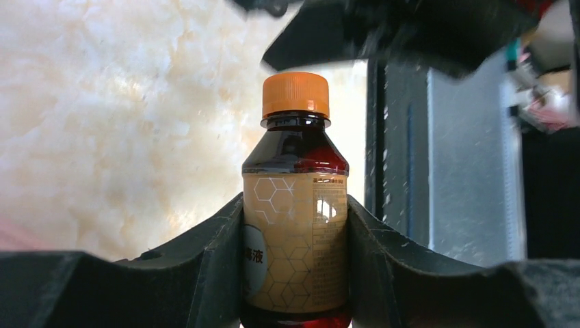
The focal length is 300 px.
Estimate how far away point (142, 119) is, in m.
0.235
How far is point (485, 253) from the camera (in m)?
0.597
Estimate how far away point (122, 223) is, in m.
0.221
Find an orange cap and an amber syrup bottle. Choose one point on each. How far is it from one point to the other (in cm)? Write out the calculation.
Orange cap: at (295, 95), depth ≈ 11.3 cm
Amber syrup bottle: at (295, 232), depth ≈ 10.2 cm
Offset in the image plane ≈ 5.0 cm
Depth offset = 11.3 − 10.2 = 1.1 cm
Straight-line distance = √(offset in the image plane² + depth offset²) = √(5.0² + 1.1²) = 5.1 cm
